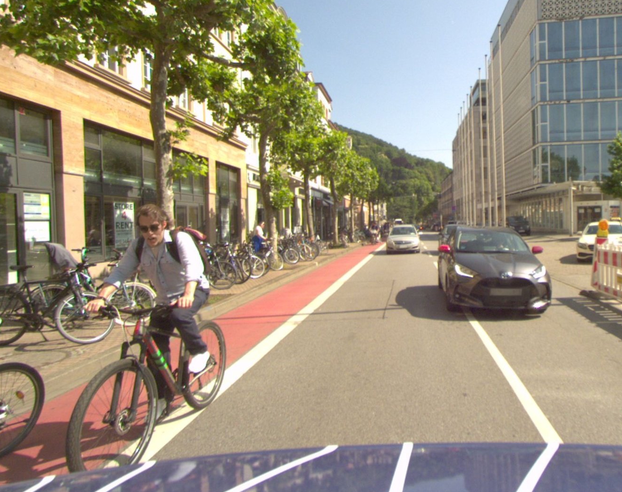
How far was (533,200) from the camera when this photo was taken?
45.4m

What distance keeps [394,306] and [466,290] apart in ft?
6.02

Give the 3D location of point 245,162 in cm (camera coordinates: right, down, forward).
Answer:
(-330, -470, 2531)

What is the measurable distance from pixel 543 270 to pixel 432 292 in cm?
621

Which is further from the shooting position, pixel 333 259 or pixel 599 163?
pixel 599 163

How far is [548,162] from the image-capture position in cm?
3934

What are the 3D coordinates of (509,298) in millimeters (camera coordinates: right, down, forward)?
(3409, 911, 6800)

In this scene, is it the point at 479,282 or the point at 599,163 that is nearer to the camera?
the point at 479,282

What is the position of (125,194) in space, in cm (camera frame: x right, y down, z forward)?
(-576, -172, 1580)

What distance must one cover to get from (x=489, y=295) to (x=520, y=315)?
3.33 feet

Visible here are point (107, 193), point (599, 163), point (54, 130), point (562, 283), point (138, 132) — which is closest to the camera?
point (562, 283)

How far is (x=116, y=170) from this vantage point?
88.0 ft

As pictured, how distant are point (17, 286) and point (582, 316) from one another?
1319cm

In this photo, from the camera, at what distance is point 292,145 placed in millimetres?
19660

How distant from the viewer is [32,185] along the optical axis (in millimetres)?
12490

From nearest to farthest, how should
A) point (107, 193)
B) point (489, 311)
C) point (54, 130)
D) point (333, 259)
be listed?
point (489, 311), point (54, 130), point (107, 193), point (333, 259)

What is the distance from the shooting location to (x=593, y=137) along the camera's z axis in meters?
37.3

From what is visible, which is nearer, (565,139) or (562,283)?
(562,283)

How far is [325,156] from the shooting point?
2132cm

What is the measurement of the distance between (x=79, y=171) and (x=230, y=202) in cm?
1063

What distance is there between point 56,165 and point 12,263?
2.66 meters

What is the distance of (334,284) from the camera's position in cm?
1247

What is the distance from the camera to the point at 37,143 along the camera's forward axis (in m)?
13.0
